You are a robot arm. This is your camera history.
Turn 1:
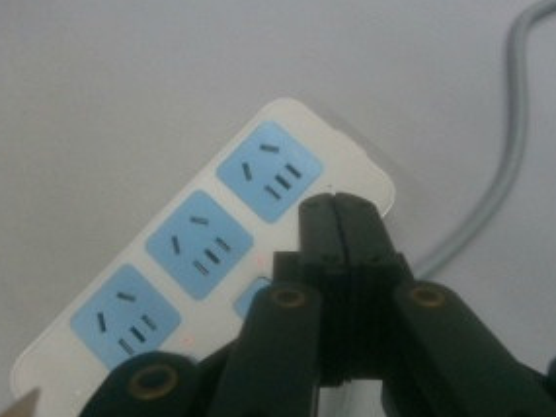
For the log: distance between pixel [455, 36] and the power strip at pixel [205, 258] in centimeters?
16.8 centimeters
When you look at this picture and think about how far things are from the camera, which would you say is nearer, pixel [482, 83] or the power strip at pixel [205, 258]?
the power strip at pixel [205, 258]
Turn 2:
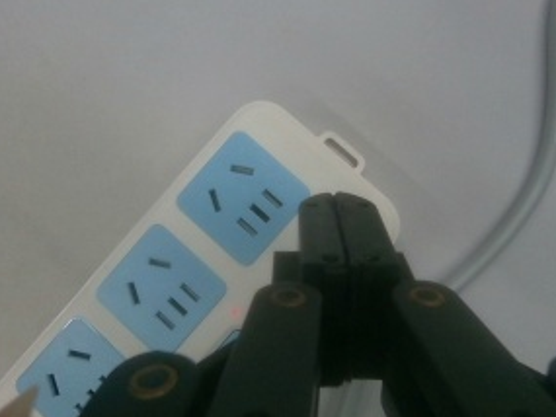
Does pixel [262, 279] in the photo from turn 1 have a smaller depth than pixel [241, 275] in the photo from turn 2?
no
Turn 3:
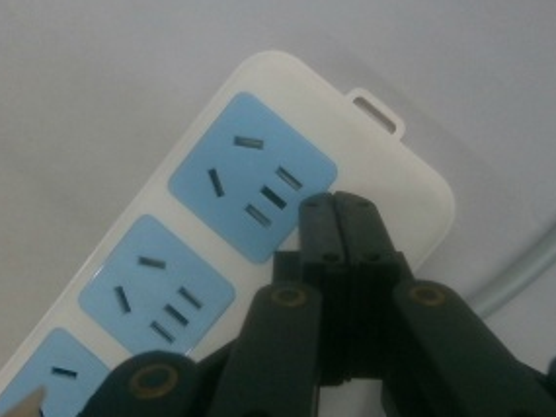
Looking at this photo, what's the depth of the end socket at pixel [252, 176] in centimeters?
11.2 centimeters
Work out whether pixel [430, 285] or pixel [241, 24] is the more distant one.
pixel [241, 24]
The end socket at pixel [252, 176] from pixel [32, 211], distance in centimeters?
9.2 centimeters
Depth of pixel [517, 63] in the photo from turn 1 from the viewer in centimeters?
20.3 centimeters
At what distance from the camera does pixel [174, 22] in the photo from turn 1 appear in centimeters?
22.9 centimeters
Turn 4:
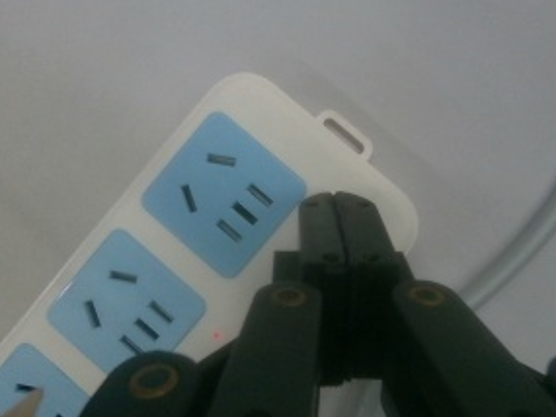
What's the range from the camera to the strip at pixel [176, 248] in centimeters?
11.7 centimeters
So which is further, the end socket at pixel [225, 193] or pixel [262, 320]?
the end socket at pixel [225, 193]
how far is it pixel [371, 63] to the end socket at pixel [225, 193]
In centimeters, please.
6.8 centimeters
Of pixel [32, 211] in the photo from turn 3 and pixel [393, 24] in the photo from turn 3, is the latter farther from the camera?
no
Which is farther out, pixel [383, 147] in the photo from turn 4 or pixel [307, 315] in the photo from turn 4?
pixel [383, 147] in the photo from turn 4
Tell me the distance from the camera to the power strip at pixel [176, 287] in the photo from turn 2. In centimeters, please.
14.5 centimeters
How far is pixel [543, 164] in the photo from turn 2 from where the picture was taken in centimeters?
15.8 centimeters
